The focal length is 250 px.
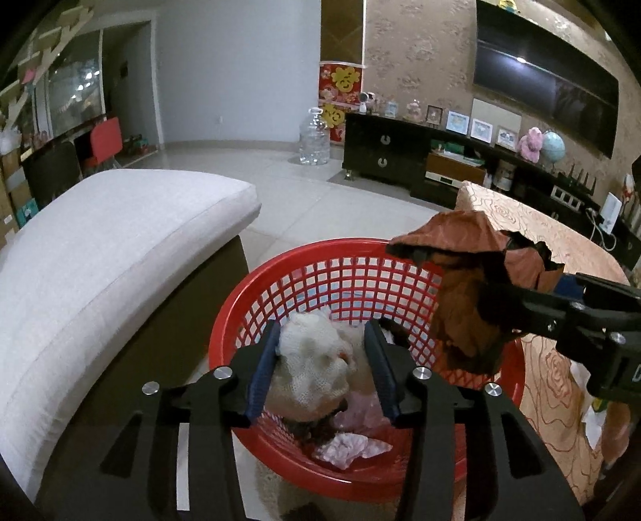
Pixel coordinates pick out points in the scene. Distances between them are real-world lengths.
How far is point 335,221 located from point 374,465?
3.368ft

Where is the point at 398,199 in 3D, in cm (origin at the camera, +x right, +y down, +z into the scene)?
(44.4, -38.1, 132.1)

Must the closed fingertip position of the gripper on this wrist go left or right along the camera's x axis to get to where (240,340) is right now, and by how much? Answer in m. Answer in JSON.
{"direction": "left", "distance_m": 0.055}

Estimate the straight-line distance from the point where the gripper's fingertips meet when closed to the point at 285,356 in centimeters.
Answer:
3.3

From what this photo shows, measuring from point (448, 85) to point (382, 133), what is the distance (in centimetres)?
68.8

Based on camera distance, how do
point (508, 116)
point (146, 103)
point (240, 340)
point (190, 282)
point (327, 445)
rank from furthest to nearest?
1. point (146, 103)
2. point (508, 116)
3. point (190, 282)
4. point (327, 445)
5. point (240, 340)

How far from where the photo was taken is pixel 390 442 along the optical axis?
20.9 cm

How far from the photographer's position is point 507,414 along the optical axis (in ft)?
0.159

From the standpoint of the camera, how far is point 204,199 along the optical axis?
363 mm

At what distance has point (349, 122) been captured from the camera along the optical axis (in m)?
1.236

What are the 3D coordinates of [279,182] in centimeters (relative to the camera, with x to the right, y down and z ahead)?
(-25.6, -52.4, 147.0)

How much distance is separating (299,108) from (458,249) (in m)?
2.089

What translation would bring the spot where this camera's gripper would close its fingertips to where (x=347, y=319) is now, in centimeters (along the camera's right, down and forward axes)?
(2.9, 2.1, 12.5)

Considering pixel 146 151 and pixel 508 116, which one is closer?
pixel 508 116

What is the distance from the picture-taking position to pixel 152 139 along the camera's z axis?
8.542 ft

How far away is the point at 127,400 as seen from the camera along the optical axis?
0.863 feet

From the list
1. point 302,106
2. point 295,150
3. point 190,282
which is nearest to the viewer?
point 190,282

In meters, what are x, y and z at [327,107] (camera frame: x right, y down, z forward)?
(0.050, -1.209, 1.606)

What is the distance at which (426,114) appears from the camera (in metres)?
1.103

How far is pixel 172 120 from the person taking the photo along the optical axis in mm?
2326

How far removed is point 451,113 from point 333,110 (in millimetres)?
908

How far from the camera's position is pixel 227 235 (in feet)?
1.327

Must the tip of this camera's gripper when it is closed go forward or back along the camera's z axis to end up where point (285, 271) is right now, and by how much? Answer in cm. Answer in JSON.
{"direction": "forward", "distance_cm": 7.7}

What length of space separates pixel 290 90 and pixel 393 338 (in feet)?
6.878

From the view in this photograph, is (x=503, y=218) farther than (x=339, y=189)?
No

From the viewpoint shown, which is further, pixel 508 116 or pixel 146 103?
pixel 146 103

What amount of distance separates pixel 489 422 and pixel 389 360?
0.151ft
